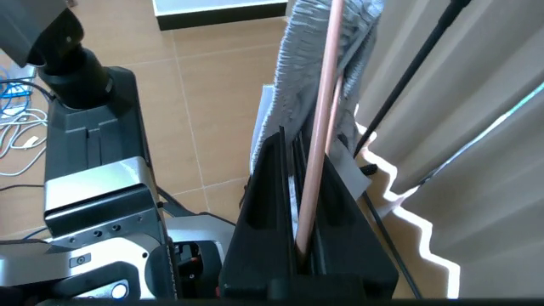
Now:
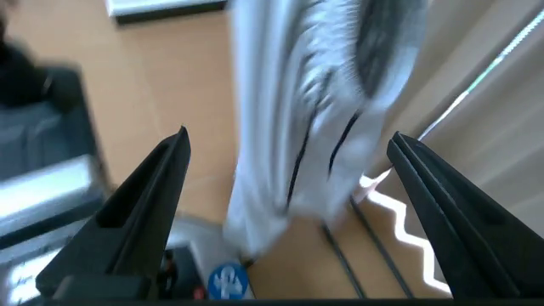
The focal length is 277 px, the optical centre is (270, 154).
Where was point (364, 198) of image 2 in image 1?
[388, 213]
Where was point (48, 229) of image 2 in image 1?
[101, 220]
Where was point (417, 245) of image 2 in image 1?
[442, 265]
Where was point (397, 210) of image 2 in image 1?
[423, 227]
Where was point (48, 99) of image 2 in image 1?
[109, 103]
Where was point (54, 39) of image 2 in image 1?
[104, 37]
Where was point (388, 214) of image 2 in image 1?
[412, 230]
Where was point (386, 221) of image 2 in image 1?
[410, 237]
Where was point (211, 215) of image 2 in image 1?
[235, 215]
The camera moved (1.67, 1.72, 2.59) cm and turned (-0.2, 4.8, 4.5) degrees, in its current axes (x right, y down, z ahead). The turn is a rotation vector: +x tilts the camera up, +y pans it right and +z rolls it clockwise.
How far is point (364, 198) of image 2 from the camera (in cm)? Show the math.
Match in image 1: (388, 213)
Lens distortion: small
Corrected for the turn = (388, 213) rotated by (0.2, -4.8, -4.5) degrees = (365, 202)
Disparity in y = 202 − 198 = 4 px, too small to triangulate
Depth ≈ 109.1 cm
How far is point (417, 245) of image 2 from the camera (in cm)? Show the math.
Match in image 1: (442, 265)
Lens distortion: small
Corrected for the turn = (442, 265) rotated by (0.2, -4.8, -4.5) degrees = (419, 246)
Disparity in x = 419 − 417 = 2 px, too small to triangulate
Depth ≈ 100.8 cm
